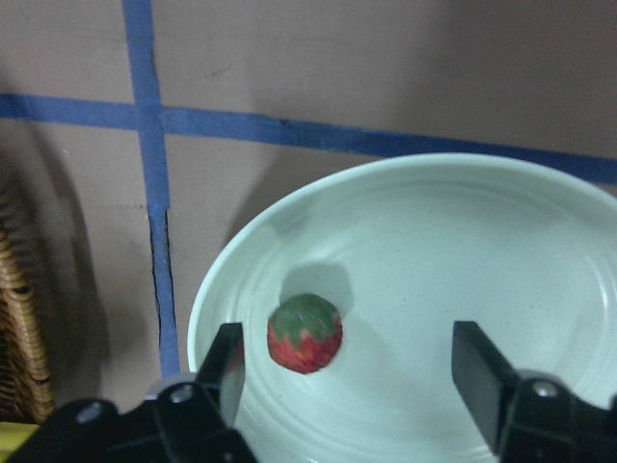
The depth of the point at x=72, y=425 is 9 cm.
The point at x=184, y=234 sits 19 cm from the camera.
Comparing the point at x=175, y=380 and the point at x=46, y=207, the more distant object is the point at x=175, y=380.
